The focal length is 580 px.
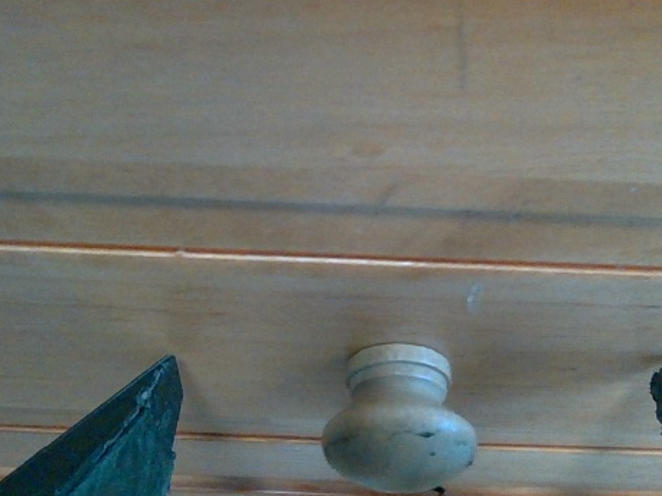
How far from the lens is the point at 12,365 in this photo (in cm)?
10.8

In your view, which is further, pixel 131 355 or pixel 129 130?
pixel 131 355

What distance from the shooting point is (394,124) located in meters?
0.061

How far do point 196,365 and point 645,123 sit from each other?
0.081 m

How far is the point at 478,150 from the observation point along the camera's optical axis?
63 millimetres

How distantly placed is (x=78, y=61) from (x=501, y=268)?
0.187 ft

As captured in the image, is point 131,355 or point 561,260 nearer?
point 561,260

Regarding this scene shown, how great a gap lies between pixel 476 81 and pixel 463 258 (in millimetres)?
27

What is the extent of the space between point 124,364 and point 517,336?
0.069 metres

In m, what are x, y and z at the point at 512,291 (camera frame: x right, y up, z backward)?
(0.026, -0.006, -0.082)

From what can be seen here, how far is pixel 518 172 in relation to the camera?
6.5 cm

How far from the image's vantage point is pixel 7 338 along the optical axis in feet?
0.329

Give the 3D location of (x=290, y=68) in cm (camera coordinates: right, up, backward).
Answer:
(-0.4, 1.8, -5.8)

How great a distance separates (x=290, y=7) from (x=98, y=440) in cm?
6.1

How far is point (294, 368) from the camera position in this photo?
0.103 meters

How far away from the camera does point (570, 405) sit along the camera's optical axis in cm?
11.0

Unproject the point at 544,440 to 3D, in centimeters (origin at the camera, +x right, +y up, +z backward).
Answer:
(4.7, -4.2, -12.4)

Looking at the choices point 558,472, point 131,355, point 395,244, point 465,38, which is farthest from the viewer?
point 558,472

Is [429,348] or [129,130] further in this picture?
[429,348]

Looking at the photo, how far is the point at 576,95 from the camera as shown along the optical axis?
0.057 metres

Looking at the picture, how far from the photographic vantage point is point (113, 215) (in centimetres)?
7.4

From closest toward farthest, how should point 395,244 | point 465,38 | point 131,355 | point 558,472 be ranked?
point 465,38 < point 395,244 < point 131,355 < point 558,472
